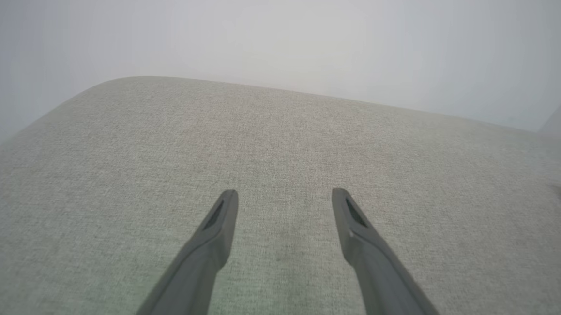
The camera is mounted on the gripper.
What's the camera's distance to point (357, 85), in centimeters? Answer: 54.8 centimeters.
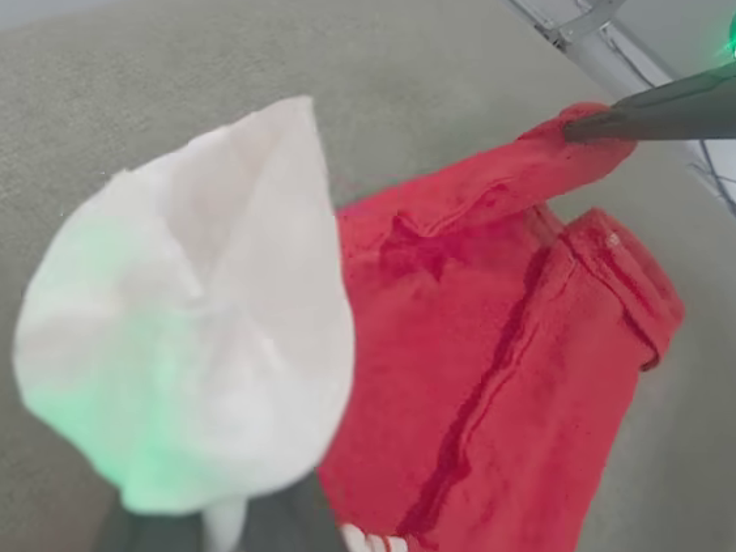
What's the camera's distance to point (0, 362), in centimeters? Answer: 22.3 centimeters.
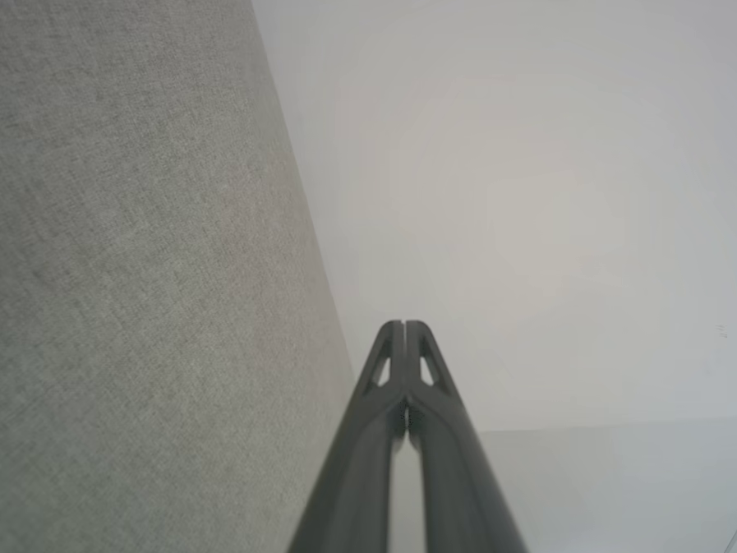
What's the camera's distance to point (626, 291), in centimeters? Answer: 54.4 centimeters.
